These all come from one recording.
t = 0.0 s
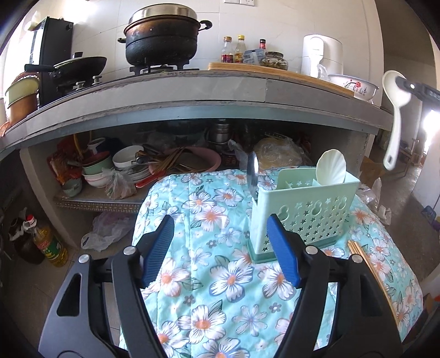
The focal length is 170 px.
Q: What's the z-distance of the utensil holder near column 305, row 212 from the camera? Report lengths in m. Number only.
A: 0.220
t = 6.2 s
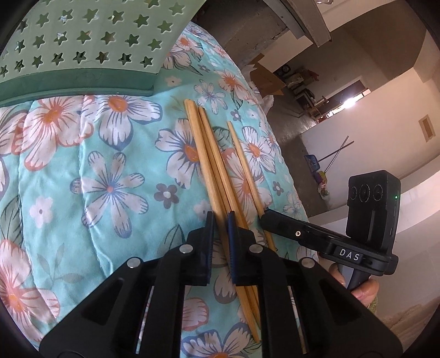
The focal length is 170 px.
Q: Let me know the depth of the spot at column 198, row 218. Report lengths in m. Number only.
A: 0.119
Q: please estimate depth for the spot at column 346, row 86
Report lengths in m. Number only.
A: 2.988
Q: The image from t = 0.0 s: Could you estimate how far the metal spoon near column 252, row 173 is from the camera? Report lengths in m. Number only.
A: 0.241
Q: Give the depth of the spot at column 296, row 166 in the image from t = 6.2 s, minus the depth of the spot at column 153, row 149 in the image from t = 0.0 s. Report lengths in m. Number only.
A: 1.041
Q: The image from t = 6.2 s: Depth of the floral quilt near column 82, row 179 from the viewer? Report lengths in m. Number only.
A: 0.075
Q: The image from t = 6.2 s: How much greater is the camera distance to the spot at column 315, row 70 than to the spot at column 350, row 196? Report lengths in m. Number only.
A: 3.175
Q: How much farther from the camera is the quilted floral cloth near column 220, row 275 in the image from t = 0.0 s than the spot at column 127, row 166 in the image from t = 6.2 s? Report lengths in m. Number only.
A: 0.135
